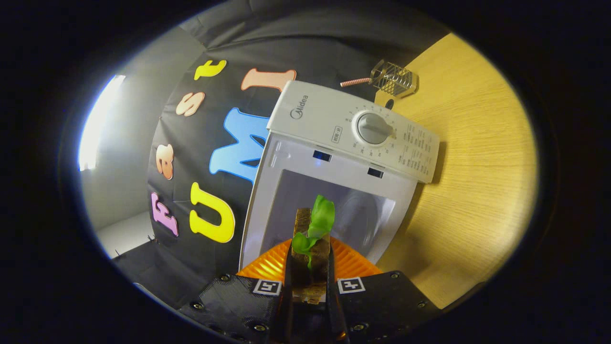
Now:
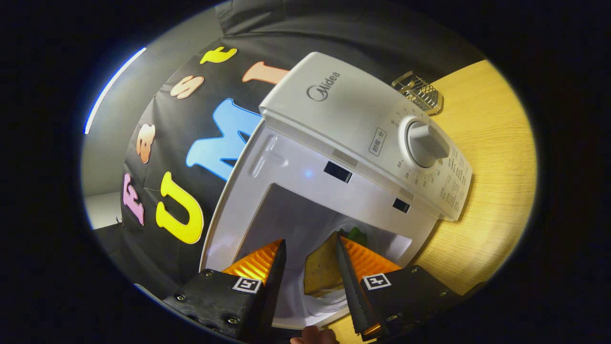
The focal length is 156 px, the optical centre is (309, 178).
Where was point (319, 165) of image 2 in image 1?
[309, 153]
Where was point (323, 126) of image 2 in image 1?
[303, 133]
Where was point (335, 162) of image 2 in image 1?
[319, 150]
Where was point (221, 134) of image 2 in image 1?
[236, 141]
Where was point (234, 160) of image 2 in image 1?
[253, 161]
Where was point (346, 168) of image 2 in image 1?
[327, 153]
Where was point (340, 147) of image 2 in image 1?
[316, 142]
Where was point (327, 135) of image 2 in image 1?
[306, 137]
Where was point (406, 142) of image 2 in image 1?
[357, 130]
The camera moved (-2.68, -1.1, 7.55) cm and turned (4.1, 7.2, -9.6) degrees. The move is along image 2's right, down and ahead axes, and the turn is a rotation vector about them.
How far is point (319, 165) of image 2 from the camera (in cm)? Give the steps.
Same point in image 1: (309, 153)
Lens distortion: small
Corrected for the turn = (309, 153) rotated by (-4.1, -7.2, 9.6) degrees = (293, 163)
Disparity in x = 293 - 319 = -26 px
Pixels from centre = 293 - 309 = -16 px
Depth = (focal length * move right - pixels from centre * move ahead) / disparity = (156 * (-2.68) - (-16) * 7.55) / (-26) = (-418.08 - (-120.8)) / (-26) = -297.28 / (-26) = 11.4 cm
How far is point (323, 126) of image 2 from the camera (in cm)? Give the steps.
Same point in image 1: (303, 133)
Lens distortion: too large to triangulate
Depth by eye ≈ 8.7 cm
